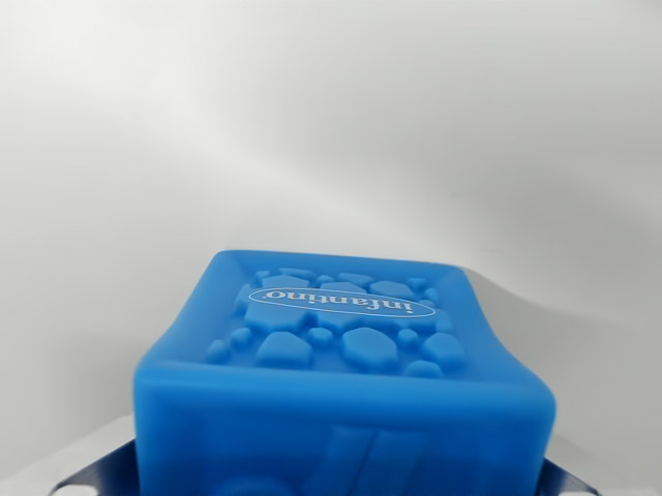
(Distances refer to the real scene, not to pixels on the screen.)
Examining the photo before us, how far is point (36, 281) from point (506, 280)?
0.105m

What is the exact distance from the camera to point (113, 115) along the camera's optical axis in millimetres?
107

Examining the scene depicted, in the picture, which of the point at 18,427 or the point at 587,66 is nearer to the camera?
the point at 587,66

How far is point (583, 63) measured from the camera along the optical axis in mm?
105

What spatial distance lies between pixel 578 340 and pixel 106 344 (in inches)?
4.31

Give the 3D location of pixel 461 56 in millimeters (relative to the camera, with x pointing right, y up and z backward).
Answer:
(24, 38, -104)

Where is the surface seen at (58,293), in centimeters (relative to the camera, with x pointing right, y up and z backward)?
(-6.3, -1.0, -11.8)

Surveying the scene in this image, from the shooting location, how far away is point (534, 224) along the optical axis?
0.114 metres

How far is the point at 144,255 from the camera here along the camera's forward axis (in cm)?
11.6

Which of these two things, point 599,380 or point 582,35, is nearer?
point 582,35

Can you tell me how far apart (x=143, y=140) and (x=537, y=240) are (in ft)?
0.284

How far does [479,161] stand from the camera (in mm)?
110

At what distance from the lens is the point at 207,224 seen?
0.114 meters

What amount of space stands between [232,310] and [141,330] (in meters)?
0.043

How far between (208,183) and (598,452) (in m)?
0.114

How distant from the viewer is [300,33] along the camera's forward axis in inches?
4.05

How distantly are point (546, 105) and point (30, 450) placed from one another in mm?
144

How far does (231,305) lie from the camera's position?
0.090 m

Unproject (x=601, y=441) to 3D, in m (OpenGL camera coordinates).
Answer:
(0.065, -0.048, -0.131)

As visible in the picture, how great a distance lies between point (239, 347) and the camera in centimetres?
7.8
